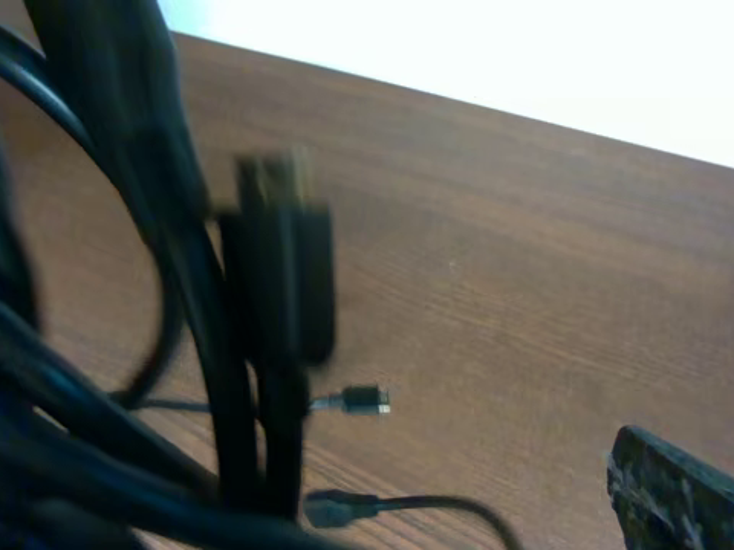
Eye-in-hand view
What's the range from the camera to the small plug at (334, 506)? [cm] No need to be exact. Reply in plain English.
The camera depth at the small plug at (334, 506) is 36 centimetres.
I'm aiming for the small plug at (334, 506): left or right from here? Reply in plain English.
To line up with the small plug at (334, 506), the gripper must shift left.
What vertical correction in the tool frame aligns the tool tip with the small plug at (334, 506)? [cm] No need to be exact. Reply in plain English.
According to the wrist camera, the small plug at (334, 506) sits relative to the claw's center line at 23 centimetres down.
